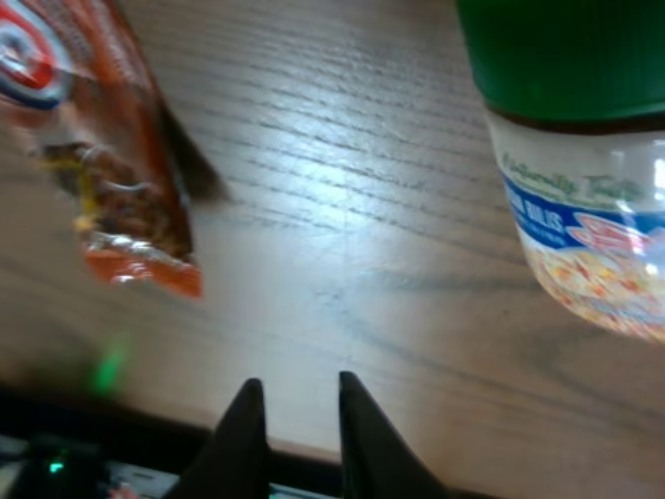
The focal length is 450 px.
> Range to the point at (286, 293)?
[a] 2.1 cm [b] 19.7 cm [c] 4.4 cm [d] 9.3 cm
[b]
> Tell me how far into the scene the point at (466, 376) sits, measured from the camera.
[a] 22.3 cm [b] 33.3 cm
[a]
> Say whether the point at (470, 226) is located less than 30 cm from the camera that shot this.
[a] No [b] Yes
[b]
